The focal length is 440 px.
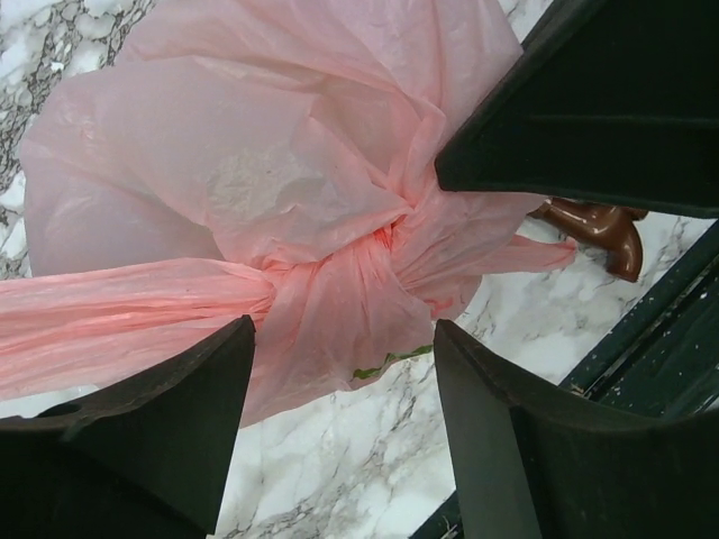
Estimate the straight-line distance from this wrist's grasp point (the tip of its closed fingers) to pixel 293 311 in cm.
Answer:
1.8

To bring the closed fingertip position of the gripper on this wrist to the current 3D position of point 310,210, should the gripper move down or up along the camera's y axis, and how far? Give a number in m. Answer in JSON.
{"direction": "up", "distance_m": 0.040}

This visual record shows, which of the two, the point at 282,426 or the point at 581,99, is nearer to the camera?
the point at 581,99

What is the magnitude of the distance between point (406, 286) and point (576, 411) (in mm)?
92

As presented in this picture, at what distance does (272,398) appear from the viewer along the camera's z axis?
0.551 ft

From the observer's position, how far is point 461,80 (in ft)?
0.451

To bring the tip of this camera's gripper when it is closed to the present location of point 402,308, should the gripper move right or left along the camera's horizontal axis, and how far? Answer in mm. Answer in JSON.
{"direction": "right", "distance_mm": 21}

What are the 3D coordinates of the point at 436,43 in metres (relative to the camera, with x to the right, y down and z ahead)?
(0.024, -0.074, 0.139)

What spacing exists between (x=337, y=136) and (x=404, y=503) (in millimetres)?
281

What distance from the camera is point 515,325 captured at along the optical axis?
0.307 meters

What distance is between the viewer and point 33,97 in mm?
285

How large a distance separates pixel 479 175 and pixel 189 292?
0.337 feet

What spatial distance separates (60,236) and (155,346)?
69 millimetres

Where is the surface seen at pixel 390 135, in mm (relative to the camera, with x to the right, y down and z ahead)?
(9, -47, 149)

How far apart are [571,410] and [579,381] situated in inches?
10.82

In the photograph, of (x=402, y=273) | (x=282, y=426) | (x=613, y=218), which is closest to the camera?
(x=402, y=273)

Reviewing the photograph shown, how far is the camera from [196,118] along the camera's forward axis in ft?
0.491

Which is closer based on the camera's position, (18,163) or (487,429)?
(487,429)

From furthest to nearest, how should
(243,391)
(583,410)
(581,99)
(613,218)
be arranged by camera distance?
(613,218), (243,391), (581,99), (583,410)

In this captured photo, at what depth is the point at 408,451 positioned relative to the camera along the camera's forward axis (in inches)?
12.50

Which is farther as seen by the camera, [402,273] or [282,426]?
[282,426]

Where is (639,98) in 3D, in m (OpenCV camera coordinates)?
(0.064, -0.041, 0.100)

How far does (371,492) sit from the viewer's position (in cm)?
32.1

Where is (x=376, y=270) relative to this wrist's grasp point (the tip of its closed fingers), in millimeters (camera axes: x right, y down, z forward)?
(11, -20, 1)

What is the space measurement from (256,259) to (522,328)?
0.220 metres

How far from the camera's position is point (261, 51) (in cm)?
14.8

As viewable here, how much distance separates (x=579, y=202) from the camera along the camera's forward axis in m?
0.282
